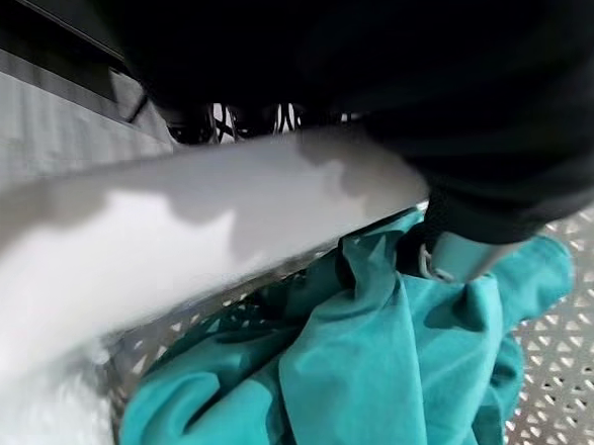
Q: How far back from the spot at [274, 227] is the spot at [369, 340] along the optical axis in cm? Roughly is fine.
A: roughly 3 centimetres
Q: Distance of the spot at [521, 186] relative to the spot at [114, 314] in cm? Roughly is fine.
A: roughly 9 centimetres
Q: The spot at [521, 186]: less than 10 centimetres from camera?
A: yes
